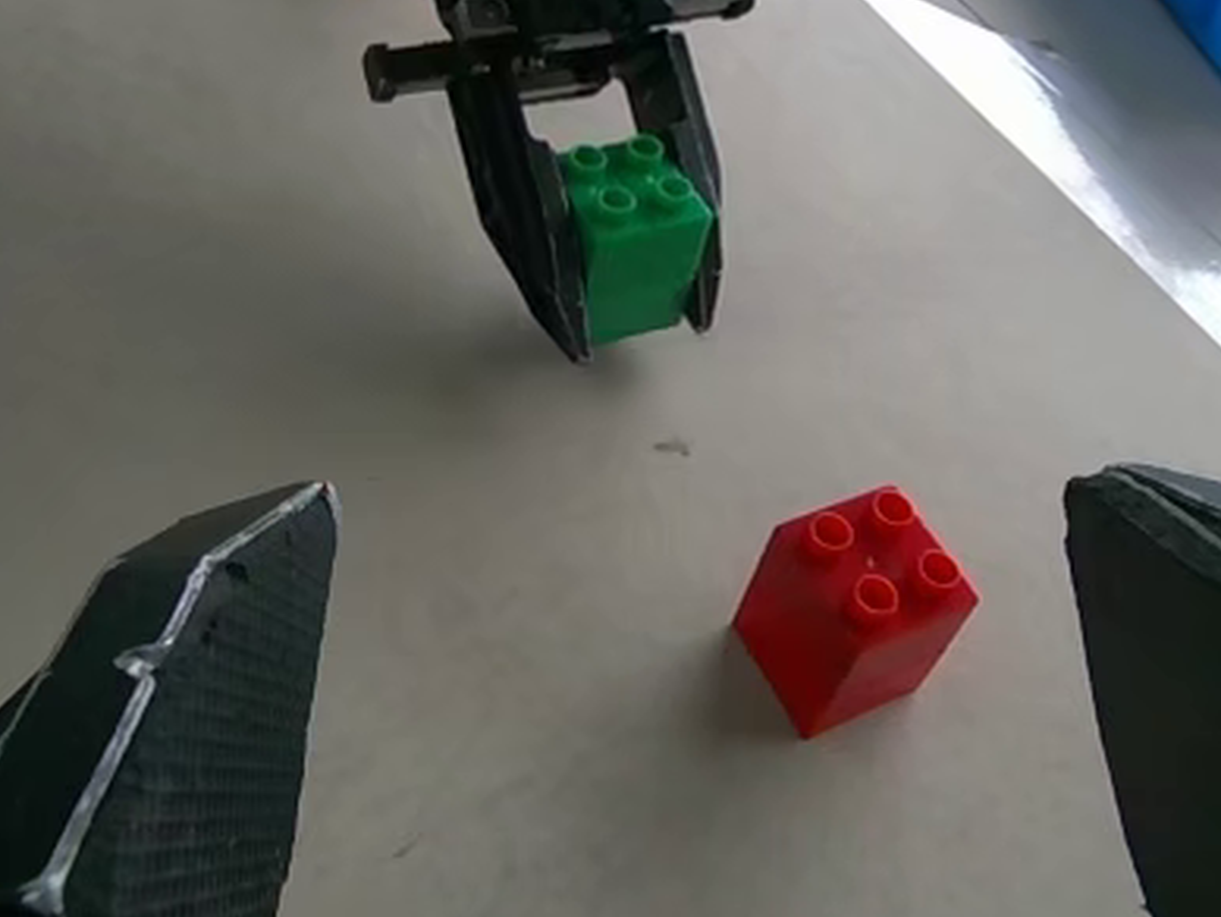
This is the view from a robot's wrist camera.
In a mirror-image copy of this photo, is the red cube at (852, 607) to the left or right of the green cube at (641, 215)?
left
If a robot misplaced the green cube at (641, 215) onto the red cube at (852, 607)'s location, which direction in the image fixes it, right or left?
left
